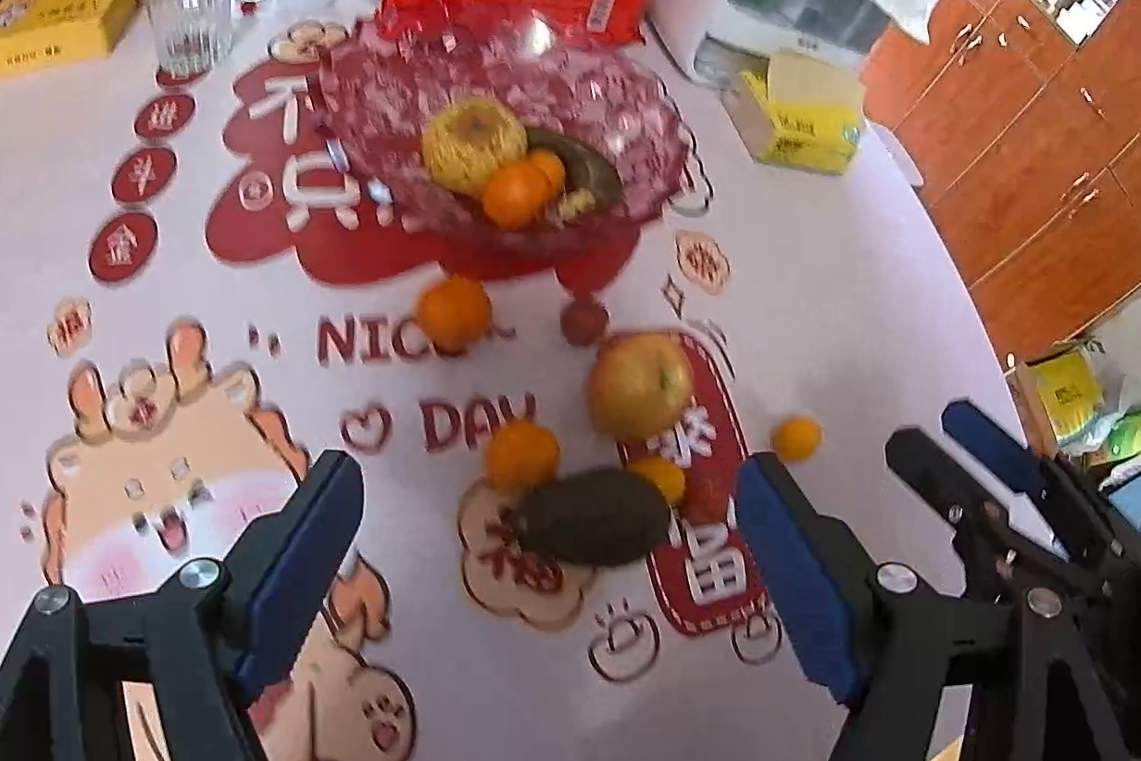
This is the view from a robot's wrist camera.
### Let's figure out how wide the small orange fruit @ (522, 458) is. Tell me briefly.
Side to side, the width of the small orange fruit @ (522, 458) is about 0.040 meters.

